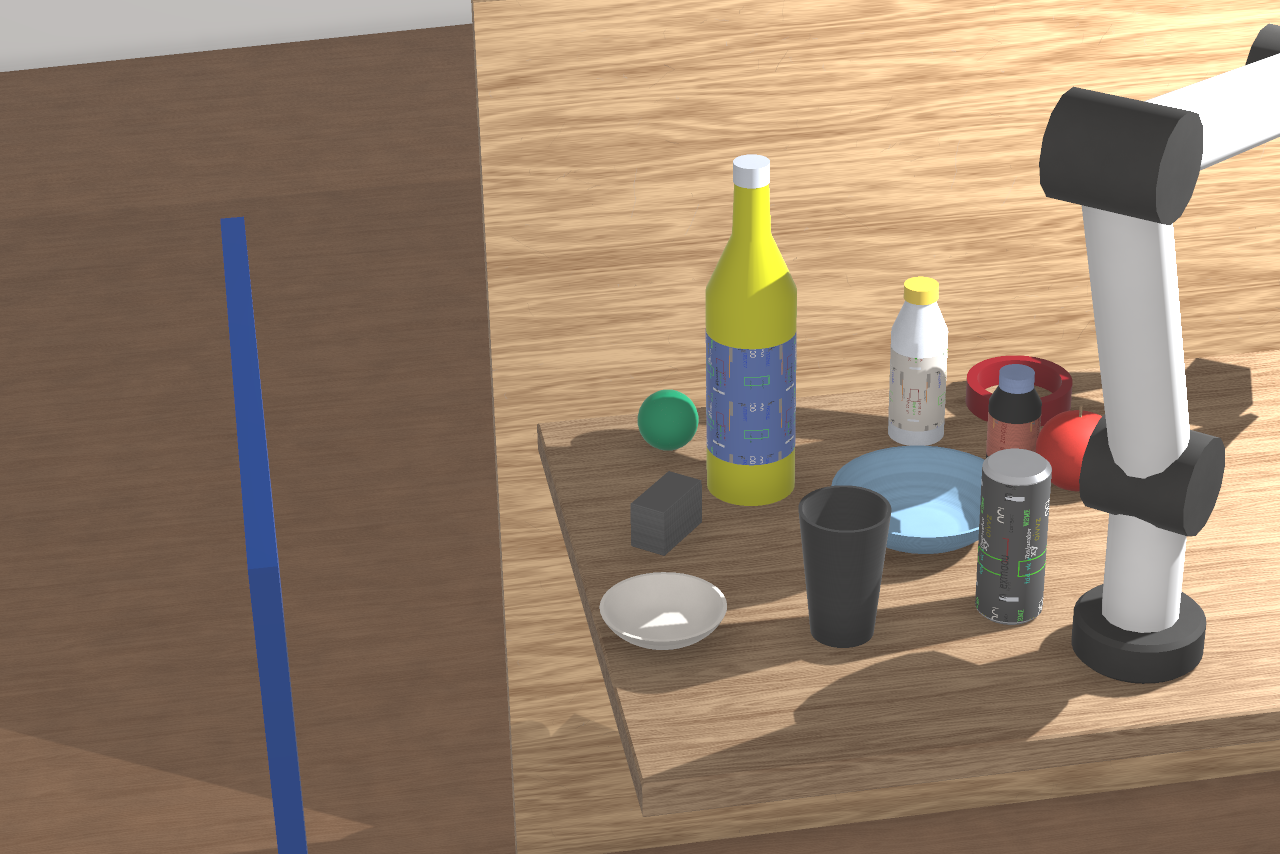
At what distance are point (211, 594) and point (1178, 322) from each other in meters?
1.914

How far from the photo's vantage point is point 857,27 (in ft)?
8.285

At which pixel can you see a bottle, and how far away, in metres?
(1014, 411), 2.211 metres

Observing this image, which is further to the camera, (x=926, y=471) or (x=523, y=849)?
(x=523, y=849)

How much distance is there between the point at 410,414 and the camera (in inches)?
152.69

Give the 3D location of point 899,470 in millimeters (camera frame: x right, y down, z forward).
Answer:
(221, 37, 2215)

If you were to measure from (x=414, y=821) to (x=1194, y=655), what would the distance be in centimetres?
127.5

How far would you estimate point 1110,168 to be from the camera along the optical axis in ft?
5.528

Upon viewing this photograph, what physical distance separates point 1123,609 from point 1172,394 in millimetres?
203

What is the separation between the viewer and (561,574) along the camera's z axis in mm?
2765

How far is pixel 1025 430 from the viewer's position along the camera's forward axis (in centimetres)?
221.9

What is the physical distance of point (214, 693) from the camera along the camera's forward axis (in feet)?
10.655

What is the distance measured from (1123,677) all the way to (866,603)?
0.202 m

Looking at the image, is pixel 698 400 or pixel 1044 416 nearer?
pixel 1044 416

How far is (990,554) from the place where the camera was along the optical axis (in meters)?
2.018

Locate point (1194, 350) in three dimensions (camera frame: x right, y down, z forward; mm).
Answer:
(591, -82, 2768)

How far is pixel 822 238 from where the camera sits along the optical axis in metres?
2.628

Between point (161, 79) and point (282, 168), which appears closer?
point (282, 168)
